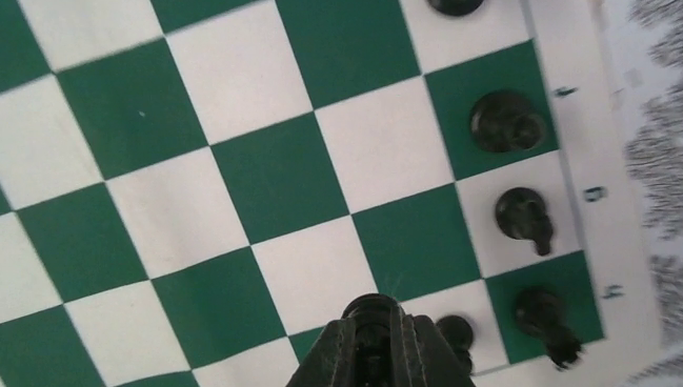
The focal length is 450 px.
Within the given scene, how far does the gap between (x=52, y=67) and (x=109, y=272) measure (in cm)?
7.2

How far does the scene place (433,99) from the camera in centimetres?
14.5

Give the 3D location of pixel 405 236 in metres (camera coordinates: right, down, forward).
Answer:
(0.023, 0.015, 0.156)

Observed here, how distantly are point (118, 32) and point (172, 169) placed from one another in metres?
0.046

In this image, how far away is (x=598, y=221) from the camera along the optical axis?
0.494 feet

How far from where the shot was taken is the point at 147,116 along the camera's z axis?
152 mm

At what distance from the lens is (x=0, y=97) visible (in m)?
0.154

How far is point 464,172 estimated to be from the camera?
0.491 feet

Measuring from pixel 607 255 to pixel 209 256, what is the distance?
0.140 metres

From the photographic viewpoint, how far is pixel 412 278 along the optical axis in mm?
160

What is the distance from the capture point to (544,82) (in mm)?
141

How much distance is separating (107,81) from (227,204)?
5.5 centimetres

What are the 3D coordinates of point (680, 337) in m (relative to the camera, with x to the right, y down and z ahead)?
(0.127, 0.054, 0.160)

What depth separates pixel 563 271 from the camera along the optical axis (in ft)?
0.511

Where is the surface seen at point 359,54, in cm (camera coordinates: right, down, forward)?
(0.6, -4.4, 14.3)

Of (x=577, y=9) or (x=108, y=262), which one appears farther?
(x=108, y=262)

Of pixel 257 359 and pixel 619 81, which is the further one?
pixel 257 359

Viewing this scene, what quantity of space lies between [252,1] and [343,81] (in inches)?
1.47

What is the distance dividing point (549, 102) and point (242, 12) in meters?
0.103

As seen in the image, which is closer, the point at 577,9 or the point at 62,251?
the point at 577,9

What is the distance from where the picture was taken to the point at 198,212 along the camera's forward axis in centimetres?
15.9
